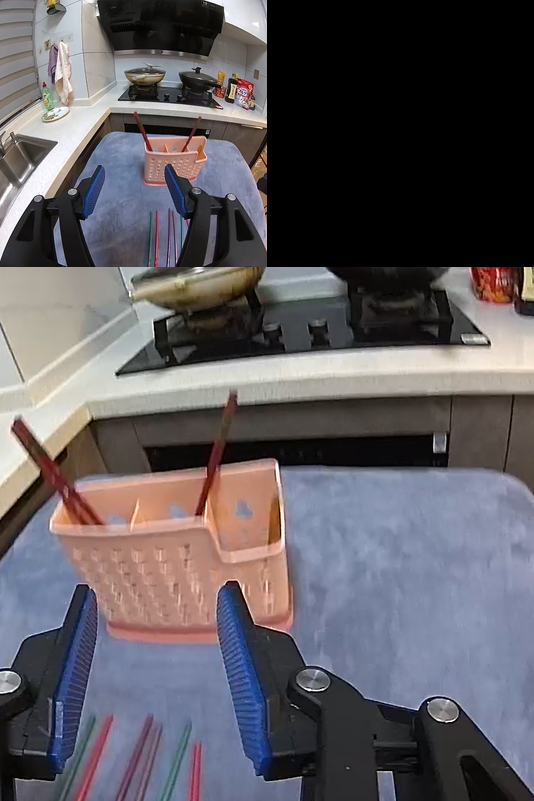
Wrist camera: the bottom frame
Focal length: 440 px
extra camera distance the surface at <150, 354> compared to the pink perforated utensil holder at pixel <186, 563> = 560mm.
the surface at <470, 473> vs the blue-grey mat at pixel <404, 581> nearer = The blue-grey mat at pixel <404, 581>.
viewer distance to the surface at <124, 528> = 313mm.
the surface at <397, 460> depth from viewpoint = 772mm.
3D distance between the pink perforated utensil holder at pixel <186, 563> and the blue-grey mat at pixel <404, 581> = 220mm.
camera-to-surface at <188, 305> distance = 824mm.
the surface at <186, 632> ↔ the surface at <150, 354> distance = 722mm.
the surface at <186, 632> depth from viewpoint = 400mm.
